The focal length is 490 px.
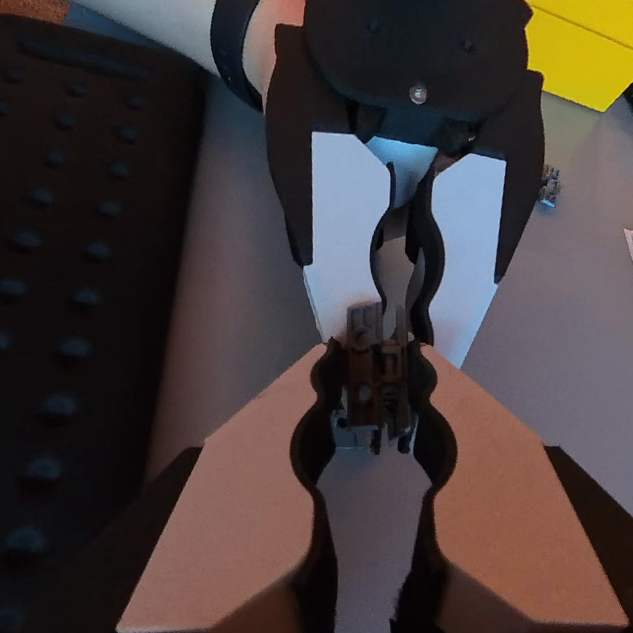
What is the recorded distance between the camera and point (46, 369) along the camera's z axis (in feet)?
0.58

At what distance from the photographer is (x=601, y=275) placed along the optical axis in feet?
0.98

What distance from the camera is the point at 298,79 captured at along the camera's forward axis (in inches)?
6.46

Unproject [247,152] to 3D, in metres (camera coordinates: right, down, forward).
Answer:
(-0.033, -0.083, 0.284)

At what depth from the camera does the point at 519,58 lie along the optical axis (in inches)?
6.47

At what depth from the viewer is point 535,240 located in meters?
0.30

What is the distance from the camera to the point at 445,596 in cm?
6.3

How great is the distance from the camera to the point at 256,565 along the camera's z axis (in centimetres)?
6.8

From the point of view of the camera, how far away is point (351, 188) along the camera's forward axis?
0.16 metres

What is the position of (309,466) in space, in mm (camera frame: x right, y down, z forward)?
(-1, 32, 98)

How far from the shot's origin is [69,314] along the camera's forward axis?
190 millimetres

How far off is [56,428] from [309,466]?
0.350 feet

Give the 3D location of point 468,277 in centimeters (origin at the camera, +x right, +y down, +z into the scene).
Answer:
(5.1, -1.2, 15.8)
